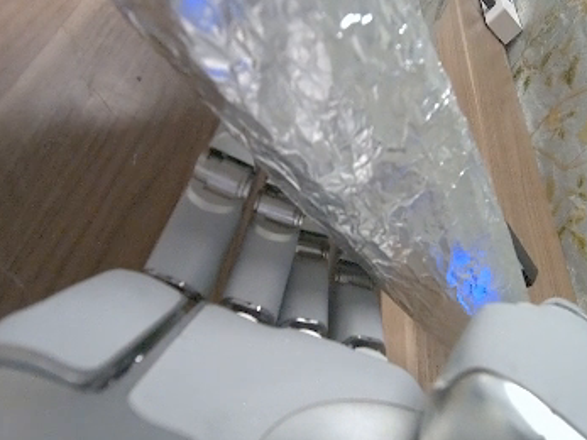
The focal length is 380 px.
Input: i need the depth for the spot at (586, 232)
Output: 49.5 centimetres or so.
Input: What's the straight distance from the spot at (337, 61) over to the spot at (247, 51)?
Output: About 1.6 centimetres.
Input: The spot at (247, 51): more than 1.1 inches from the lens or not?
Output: yep
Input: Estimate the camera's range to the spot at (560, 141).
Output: It's 57.5 centimetres away.
